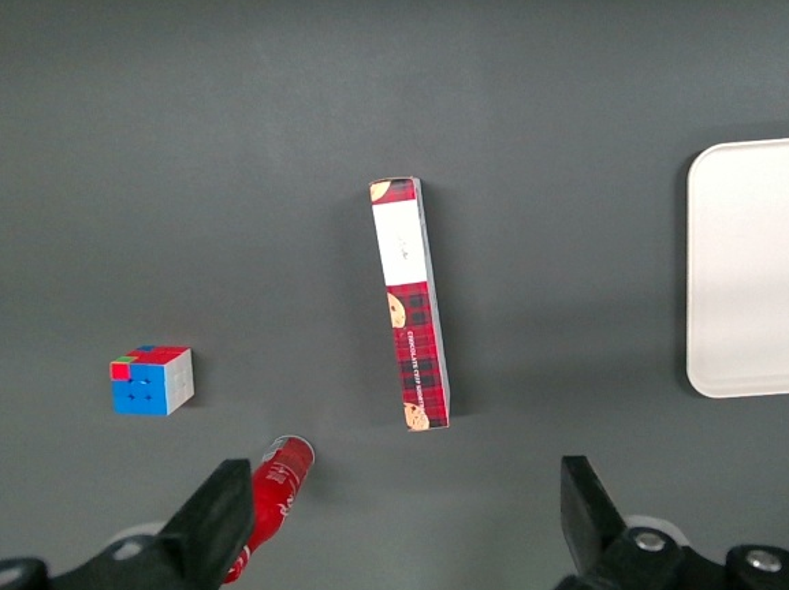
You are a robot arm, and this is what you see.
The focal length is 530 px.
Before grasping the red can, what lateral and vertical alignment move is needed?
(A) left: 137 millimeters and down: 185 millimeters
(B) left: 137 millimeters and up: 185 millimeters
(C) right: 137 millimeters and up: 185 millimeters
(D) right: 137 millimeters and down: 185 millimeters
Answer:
(A) left: 137 millimeters and down: 185 millimeters
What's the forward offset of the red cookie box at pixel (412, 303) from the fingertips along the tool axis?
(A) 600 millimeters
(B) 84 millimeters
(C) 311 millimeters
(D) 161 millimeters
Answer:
(C) 311 millimeters
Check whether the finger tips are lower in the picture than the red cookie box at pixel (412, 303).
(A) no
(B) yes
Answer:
(B) yes
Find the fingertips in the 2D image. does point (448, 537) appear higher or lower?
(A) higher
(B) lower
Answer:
(B) lower
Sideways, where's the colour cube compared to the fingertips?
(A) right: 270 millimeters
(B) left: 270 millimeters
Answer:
(B) left: 270 millimeters
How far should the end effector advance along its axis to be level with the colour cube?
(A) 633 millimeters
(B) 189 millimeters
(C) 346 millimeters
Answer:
(C) 346 millimeters
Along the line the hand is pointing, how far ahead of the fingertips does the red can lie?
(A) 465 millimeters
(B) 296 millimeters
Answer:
(B) 296 millimeters
